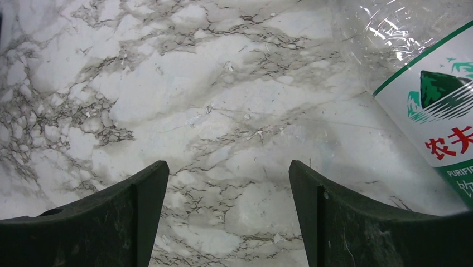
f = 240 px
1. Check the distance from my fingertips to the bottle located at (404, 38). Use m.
~0.16 metres.
